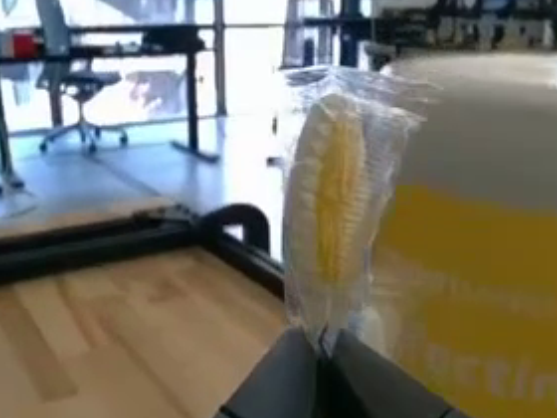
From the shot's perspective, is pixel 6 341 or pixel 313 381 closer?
pixel 313 381

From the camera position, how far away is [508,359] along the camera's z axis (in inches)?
6.47

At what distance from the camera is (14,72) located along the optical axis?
13.821ft

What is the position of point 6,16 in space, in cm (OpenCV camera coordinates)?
(-174.3, -122.6, 418.3)

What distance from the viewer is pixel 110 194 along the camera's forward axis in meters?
3.455

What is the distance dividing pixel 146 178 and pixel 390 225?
144.40 inches

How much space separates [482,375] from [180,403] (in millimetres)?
259

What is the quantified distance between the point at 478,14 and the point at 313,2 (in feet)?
5.766

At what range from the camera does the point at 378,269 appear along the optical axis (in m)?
0.190

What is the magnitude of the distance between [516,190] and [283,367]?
0.090 metres

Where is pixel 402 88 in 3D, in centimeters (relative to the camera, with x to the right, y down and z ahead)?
(3.2, -3.1, 17.0)

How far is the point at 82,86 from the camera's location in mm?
4314

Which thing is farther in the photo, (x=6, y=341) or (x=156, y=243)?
(x=156, y=243)

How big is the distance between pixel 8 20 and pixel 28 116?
0.609m

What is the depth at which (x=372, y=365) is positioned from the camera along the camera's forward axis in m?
0.088

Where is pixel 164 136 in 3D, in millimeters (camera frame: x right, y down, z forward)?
(-819, -512, 4654)

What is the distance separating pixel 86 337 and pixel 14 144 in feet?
13.743

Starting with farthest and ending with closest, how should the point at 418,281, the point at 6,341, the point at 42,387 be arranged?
the point at 6,341
the point at 42,387
the point at 418,281

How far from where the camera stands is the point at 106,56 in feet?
13.694

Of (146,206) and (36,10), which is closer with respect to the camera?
(146,206)

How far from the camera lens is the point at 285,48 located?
5022mm

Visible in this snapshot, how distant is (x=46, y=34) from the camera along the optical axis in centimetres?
406.3

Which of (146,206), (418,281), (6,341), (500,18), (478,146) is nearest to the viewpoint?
(478,146)
